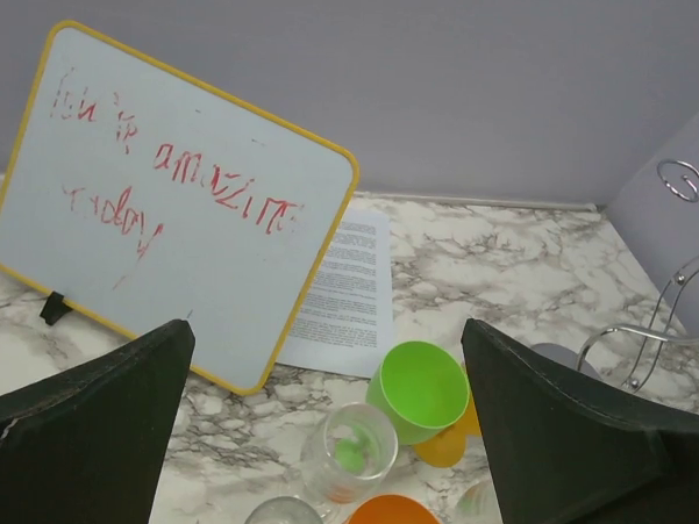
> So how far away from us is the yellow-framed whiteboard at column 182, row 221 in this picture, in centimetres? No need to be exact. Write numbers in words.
Forty-seven centimetres.
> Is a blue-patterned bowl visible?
No.
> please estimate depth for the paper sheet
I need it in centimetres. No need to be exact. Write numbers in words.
Sixty-four centimetres.
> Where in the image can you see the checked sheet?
Checked sheet not visible.
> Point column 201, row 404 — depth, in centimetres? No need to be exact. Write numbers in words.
Fifty centimetres.
